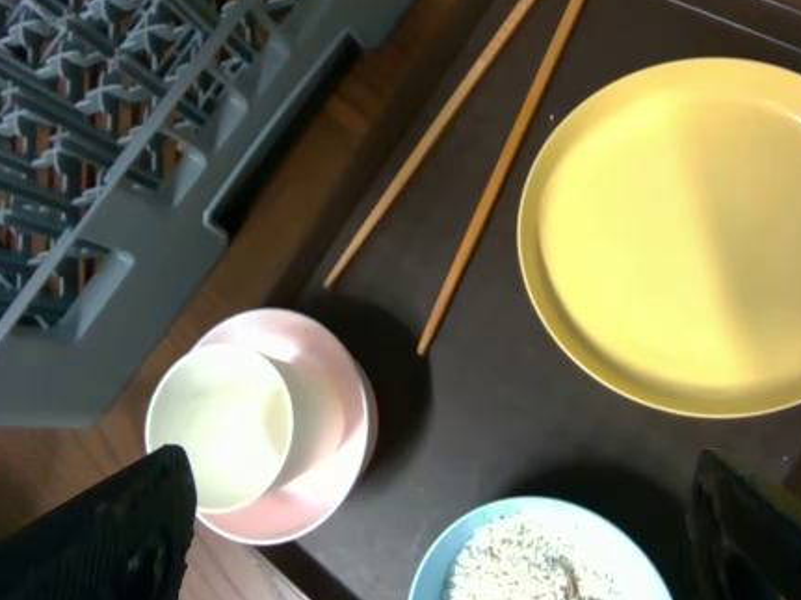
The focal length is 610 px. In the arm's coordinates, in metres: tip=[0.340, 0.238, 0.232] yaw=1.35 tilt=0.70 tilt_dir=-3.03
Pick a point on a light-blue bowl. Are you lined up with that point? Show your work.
Light-blue bowl: at (630, 565)
Going straight down, the gripper lands at: (552, 447)
Error right in the image: about 0.035 m
Error up in the image: about -0.051 m
Image right, in the arm's axes = (cos(yaw), sin(yaw)) = (cos(1.35), sin(1.35)) = (0.219, 0.976)
Image up, in the arm's axes = (-sin(yaw), cos(yaw)) = (-0.976, 0.219)
Move = error right * image right + error up * image up = 0.035 * (0.219, 0.976) + (-0.051) * (-0.976, 0.219) = (0.057, 0.023) m
Target = tip + move = (0.340, 0.238) + (0.057, 0.023) = (0.397, 0.261) m
Distance to move = sqrt(0.057^2 + 0.023^2) = 0.061 m
Lined up (within 0.02 m)? 0.061 >= 0.02, so no
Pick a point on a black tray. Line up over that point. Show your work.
Black tray: at (502, 424)
Going straight down, the gripper lands at: (552, 447)
Error right in the image: about -0.026 m
Error up in the image: about 0.012 m
Image right, in the arm's axes = (cos(yaw), sin(yaw)) = (cos(1.35), sin(1.35)) = (0.219, 0.976)
Image up, in the arm's axes = (-sin(yaw), cos(yaw)) = (-0.976, 0.219)
Move = error right * image right + error up * image up = -0.026 * (0.219, 0.976) + 0.012 * (-0.976, 0.219) = (-0.017, -0.023) m
Target = tip + move = (0.340, 0.238) + (-0.017, -0.023) = (0.323, 0.215) m
Distance to move = sqrt((-0.017)^2 + (-0.023)^2) = 0.029 m
Lined up already (within 0.02 m)? 0.029 >= 0.02, so no
